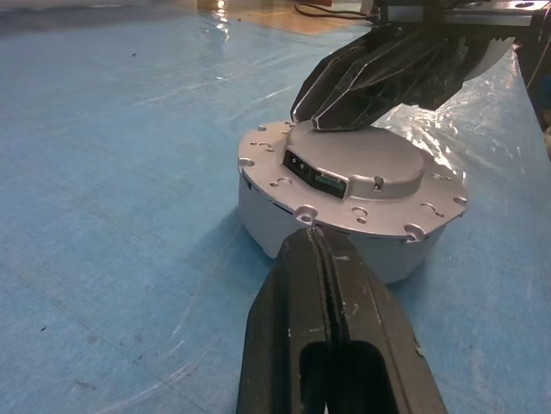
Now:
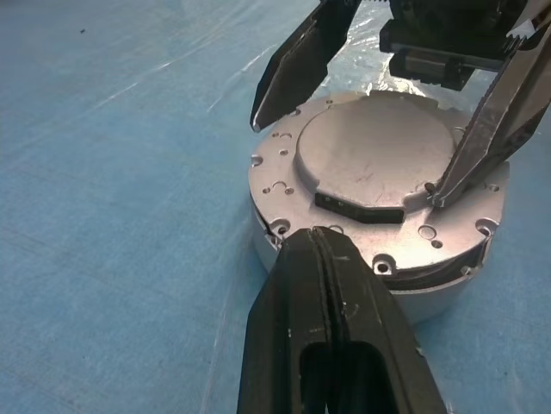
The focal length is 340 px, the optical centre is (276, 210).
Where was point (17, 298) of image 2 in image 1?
[32, 224]
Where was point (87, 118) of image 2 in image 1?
[123, 111]
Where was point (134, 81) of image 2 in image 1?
[170, 93]
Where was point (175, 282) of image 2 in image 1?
[174, 232]
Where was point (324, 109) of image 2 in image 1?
moved
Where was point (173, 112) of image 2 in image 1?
[199, 117]
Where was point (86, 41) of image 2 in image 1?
[135, 62]
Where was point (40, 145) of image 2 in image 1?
[79, 123]
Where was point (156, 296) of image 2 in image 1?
[154, 239]
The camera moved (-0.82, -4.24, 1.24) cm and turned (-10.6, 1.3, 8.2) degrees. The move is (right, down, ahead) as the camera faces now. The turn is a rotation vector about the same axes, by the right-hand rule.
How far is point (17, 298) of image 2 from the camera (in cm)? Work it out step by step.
Same point in image 1: (32, 224)
Lens distortion: too large to triangulate
Depth by eye ≈ 13.9 cm
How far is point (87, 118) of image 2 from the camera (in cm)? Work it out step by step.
Same point in image 1: (123, 111)
Lens distortion: small
With the camera's turn undone = (123, 111) rotated by (10.6, -1.3, -8.2) degrees = (84, 63)
Parallax in y = 63 - 118 = -55 px
Pixels from centre = 63 - 210 = -147 px
Depth = (focal length × move down - pixels from centre × move ahead) / parallax = (340 × (-4.24) - (-147) × 1.24) / (-55) = (-1441.6 - (-182.28)) / (-55) = -1259.32 / (-55) = 22.9 cm
